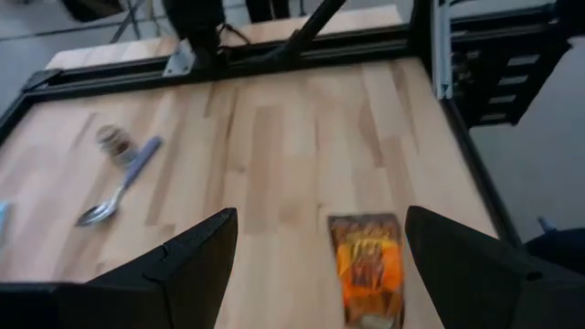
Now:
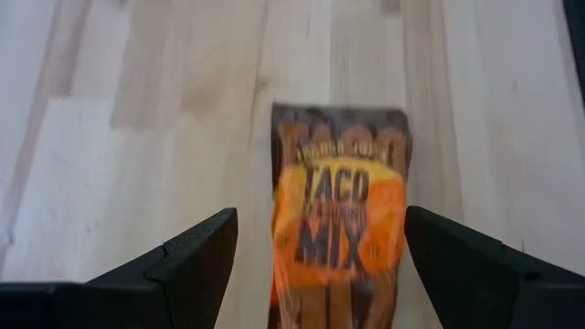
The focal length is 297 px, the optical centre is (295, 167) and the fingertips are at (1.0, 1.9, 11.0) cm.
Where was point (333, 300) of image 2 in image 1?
[373, 300]
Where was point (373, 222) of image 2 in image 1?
[387, 266]
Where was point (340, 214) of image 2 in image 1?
[370, 264]
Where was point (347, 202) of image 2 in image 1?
[373, 259]
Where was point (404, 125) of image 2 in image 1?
[395, 220]
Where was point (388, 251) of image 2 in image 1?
[396, 278]
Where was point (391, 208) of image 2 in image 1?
[394, 259]
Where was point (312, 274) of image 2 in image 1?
[361, 292]
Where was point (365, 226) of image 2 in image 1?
[383, 268]
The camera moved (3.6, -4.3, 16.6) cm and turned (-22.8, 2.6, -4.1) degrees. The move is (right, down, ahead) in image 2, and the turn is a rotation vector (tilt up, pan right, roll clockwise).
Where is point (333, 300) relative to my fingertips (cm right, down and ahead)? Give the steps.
In image 1: (373, 300)
Lens distortion: small
With the camera's turn undone = (373, 300) rotated by (22.8, -2.6, 4.1) degrees = (348, 177)
Disparity in y = 177 - 300 = -123 px
Pixels from centre = 177 - 167 = 10 px
Depth = (focal length * move down - pixels from centre * move ahead) / disparity = (297 * (-4.3) - 10 * 16.6) / (-123) = (-1277.1 - 166) / (-123) = -1443.1 / (-123) = 11.7 cm
Right of the camera = (x - centre x) * depth / focal length = (333 - 295) * 11.7 / 297 = 1.5 cm
Down from the camera = (y - centre y) * depth / focal length = (300 - 167) * 11.7 / 297 = 5.2 cm
Offset = (right, down, depth) - fingertips = (1.5, 5.2, 11.7) - (1.0, 1.9, 11.0) = (0.5, 3.3, 0.7) cm
If I closed now, would that point be between the fingertips? no
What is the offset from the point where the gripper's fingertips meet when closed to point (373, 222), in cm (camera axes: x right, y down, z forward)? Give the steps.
In image 1: (387, 266)
Lens distortion: small
With the camera's turn undone = (387, 266) rotated by (22.8, -2.6, 4.1) degrees = (365, 149)
Disparity in y = 149 - 222 = -73 px
Pixels from centre = 149 - 167 = -18 px
Depth = (focal length * move down - pixels from centre * move ahead) / disparity = (297 * (-4.3) - (-18) * 16.6) / (-73) = (-1277.1 - (-298.8)) / (-73) = -978.3 / (-73) = 13.4 cm
Right of the camera = (x - centre x) * depth / focal length = (373 - 295) * 13.4 / 297 = 3.5 cm
Down from the camera = (y - centre y) * depth / focal length = (222 - 167) * 13.4 / 297 = 2.5 cm
Offset = (right, down, depth) - fingertips = (3.5, 2.5, 13.4) - (1.0, 1.9, 11.0) = (2.5, 0.6, 2.4) cm
If I closed now, would that point be between the fingertips? no
